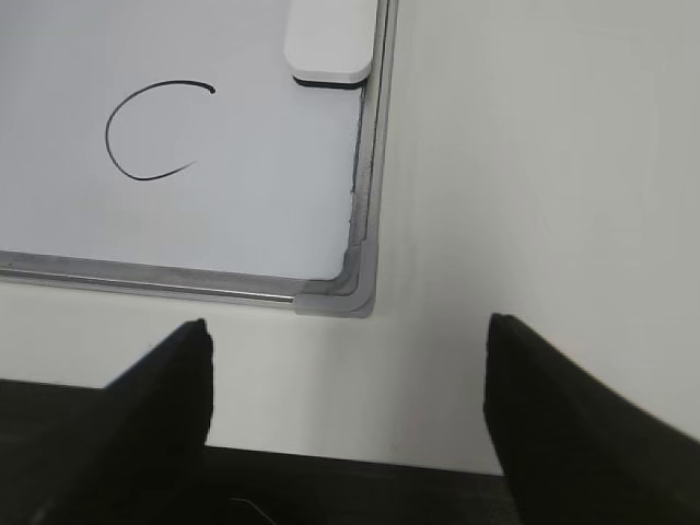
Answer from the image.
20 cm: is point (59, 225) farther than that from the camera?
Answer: yes
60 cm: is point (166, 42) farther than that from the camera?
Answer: no
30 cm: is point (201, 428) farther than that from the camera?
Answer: no
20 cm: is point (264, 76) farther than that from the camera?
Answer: yes
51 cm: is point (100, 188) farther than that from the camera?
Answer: no
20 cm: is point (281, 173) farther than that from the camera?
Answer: yes
